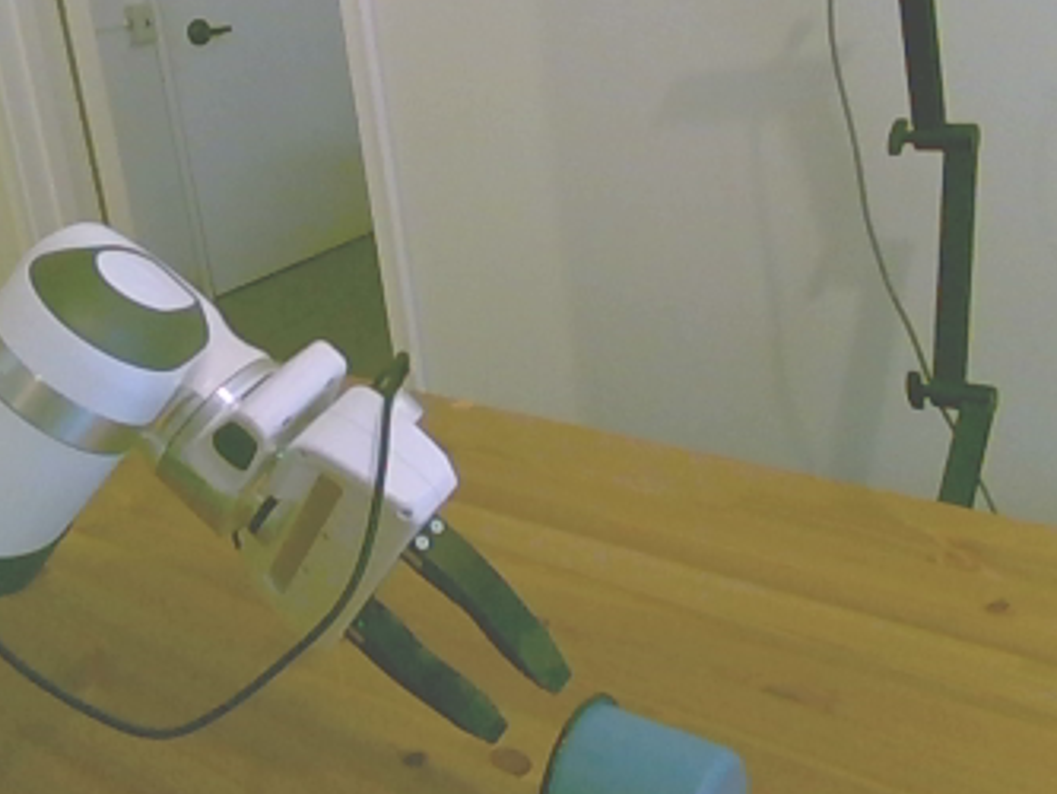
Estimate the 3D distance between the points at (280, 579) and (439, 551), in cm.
14.0
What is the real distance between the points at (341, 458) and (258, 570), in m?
0.165
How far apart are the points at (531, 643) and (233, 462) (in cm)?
17.0
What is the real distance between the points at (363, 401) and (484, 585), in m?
0.108
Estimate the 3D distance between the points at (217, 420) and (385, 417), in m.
0.095
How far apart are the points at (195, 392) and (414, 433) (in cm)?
12.1
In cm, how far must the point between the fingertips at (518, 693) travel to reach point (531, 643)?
5.2
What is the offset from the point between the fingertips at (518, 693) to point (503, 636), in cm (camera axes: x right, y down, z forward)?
-1.0, -4.3, -4.0
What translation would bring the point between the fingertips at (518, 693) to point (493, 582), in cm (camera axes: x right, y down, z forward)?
-1.4, -6.5, -2.9
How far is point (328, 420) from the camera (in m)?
0.593
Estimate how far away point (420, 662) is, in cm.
67.5
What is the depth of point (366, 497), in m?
0.592
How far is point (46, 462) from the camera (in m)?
0.566
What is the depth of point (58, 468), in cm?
57.0
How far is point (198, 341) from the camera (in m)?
0.613
